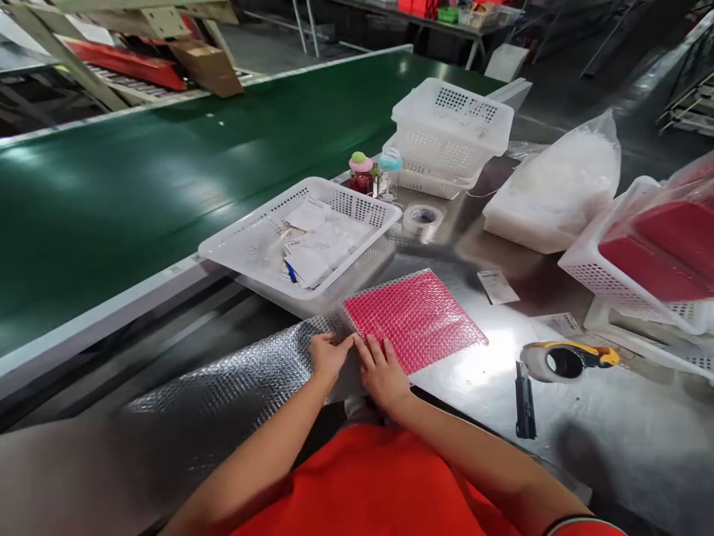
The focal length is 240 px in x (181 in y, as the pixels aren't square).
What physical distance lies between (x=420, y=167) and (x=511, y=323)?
66.0cm

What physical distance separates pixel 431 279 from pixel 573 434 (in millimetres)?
520

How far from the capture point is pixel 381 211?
67.1 centimetres

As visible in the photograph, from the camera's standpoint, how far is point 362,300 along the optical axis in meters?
0.52

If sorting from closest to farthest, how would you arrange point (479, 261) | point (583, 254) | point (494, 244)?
point (583, 254) < point (494, 244) < point (479, 261)

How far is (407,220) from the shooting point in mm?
725

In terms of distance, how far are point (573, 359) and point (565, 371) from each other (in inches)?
1.63

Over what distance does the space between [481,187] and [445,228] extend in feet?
0.82

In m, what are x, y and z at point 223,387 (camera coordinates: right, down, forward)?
(-0.288, 0.355, 0.596)

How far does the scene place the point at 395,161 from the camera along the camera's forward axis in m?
0.65

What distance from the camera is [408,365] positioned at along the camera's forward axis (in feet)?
1.42

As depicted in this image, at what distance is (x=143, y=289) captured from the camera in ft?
2.00

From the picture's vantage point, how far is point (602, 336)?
1.662ft

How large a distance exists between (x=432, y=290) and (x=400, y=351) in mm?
182

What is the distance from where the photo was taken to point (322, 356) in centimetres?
43.0

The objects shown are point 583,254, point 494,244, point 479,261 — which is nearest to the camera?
point 583,254

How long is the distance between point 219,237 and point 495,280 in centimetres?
71.7

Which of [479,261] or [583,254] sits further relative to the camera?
[479,261]

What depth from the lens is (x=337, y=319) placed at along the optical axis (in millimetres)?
590

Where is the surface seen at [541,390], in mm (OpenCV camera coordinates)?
(407, 364, 449)

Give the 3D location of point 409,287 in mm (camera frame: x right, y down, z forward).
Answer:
(121, 58, 521)
